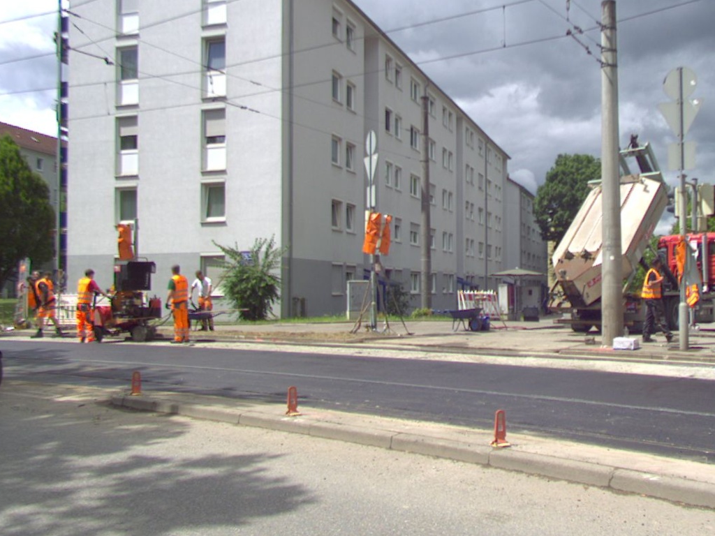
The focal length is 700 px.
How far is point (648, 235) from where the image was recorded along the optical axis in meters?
17.6

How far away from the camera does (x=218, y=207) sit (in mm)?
27858

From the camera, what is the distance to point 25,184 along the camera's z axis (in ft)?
195

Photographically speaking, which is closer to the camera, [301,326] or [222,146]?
[301,326]

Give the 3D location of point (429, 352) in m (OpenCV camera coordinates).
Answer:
(1.46, 1.64, 13.95)

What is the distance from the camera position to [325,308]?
29.5 meters

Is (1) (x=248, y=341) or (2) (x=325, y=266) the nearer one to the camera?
(1) (x=248, y=341)

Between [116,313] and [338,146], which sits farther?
[338,146]

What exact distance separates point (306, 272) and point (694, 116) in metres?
18.1

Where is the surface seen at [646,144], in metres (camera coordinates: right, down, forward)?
(8.14, -3.41, 18.90)

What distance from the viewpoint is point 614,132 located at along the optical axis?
13.1 metres

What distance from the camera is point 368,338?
16.7 m

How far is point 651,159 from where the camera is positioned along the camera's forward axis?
62.7ft

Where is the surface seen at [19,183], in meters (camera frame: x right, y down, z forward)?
(-26.63, -6.49, 58.95)

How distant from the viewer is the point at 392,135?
37.4 m

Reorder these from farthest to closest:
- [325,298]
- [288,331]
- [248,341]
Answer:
[325,298] → [288,331] → [248,341]

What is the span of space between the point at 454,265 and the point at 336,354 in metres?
34.7

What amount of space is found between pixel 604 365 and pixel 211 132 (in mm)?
20151

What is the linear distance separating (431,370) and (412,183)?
30146 millimetres

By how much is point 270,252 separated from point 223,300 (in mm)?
2194

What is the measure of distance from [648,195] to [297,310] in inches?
543

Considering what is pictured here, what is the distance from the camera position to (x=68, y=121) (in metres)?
30.1

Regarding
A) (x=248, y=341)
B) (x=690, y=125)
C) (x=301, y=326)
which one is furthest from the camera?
(x=301, y=326)
